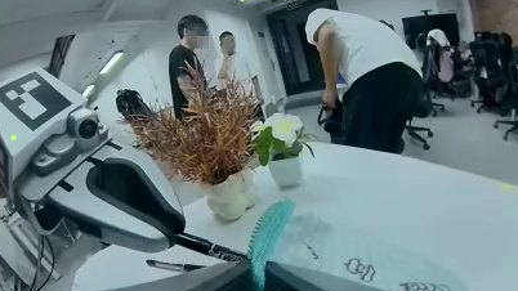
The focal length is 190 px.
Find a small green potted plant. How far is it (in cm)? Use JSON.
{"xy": [282, 138], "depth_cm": 32.1}
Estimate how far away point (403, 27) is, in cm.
290.9
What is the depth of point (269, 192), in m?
0.40
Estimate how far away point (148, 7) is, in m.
2.52
